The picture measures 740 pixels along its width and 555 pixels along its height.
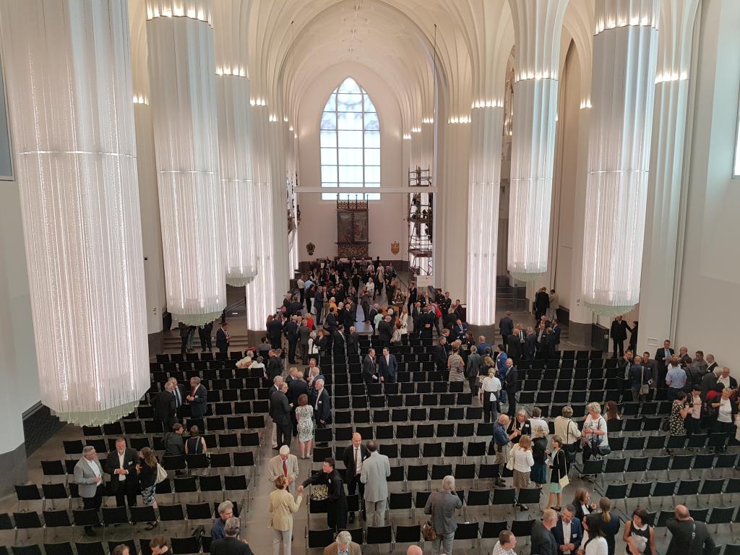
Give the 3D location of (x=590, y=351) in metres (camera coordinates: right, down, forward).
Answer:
(5.86, 1.97, 14.62)

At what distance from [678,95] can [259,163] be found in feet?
39.7

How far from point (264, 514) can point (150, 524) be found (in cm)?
158

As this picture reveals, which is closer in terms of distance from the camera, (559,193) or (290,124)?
(559,193)

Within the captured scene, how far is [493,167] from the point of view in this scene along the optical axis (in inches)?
735

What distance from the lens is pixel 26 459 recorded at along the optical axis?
9789 millimetres

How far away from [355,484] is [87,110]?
19.3 ft

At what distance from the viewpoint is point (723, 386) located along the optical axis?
35.2ft

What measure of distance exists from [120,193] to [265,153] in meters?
13.3

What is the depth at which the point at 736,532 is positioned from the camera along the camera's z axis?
303 inches

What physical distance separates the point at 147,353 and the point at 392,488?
190 inches

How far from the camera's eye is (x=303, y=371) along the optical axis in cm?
1471

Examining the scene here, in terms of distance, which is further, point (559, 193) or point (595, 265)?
point (559, 193)

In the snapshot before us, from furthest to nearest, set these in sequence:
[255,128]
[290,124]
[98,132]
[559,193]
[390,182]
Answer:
[390,182] → [290,124] → [559,193] → [255,128] → [98,132]

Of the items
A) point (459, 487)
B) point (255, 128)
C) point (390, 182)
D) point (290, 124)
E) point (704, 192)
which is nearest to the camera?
point (459, 487)

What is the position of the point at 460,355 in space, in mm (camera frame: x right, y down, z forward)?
(2204, 1888, 13398)

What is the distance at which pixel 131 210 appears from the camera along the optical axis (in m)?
5.67

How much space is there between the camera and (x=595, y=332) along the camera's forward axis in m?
18.5

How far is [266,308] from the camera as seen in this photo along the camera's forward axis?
60.0ft

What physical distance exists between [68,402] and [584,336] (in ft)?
55.7

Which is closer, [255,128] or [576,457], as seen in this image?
[576,457]

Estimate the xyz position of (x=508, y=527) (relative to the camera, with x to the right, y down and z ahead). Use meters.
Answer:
(1.93, 3.48, 7.68)

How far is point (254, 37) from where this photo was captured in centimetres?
1848
